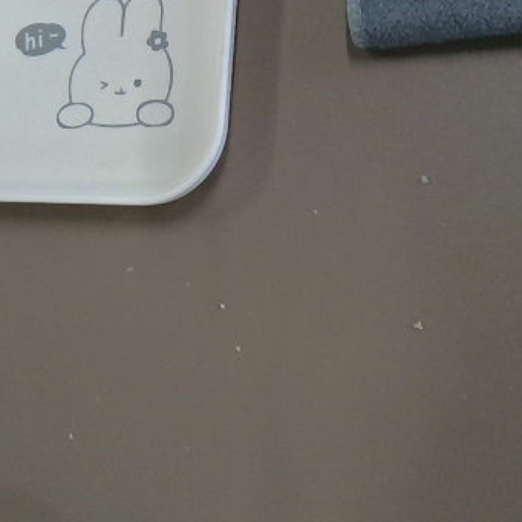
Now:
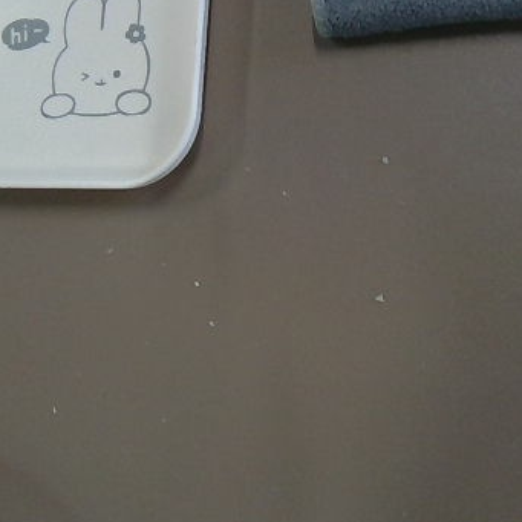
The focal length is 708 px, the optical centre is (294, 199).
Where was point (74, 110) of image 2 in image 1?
[92, 121]
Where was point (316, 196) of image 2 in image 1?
[350, 216]
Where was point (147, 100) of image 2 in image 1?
[170, 111]
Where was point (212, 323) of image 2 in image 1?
[238, 348]
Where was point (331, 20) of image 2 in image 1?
[368, 30]
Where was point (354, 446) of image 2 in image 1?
[391, 481]
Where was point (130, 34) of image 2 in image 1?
[152, 41]
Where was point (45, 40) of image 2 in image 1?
[61, 46]
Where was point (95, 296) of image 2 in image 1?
[114, 317]
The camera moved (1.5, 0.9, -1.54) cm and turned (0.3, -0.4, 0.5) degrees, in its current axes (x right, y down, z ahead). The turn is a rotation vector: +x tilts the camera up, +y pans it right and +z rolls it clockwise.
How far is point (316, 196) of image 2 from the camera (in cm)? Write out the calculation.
Same point in image 1: (350, 216)
Lens distortion: small
With the camera's turn undone = (350, 216) rotated by (-0.3, 0.4, -0.5) degrees = (355, 219)
Parallax in x = 355 - 316 = 39 px
Pixels from centre = 355 - 294 = 61 px
Depth = (focal length × move right - pixels from centre × move ahead) / parallax = (708 × 1.5 - 61 × (-1.54)) / 39 = (1062 - (-93.94)) / 39 = 1155.94 / 39 = 29.6 cm
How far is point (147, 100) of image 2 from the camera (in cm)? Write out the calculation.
Same point in image 1: (170, 111)
Lens distortion: small
With the camera's turn undone = (170, 111) rotated by (-0.3, 0.4, -0.5) degrees = (174, 116)
Parallax in x = 174 - 147 = 27 px
Pixels from centre = 174 - 294 = -120 px
Depth = (focal length × move right - pixels from centre × move ahead) / parallax = (708 × 1.5 - (-120) × (-1.54)) / 27 = (1062 - 184.8) / 27 = 877.2 / 27 = 32.5 cm
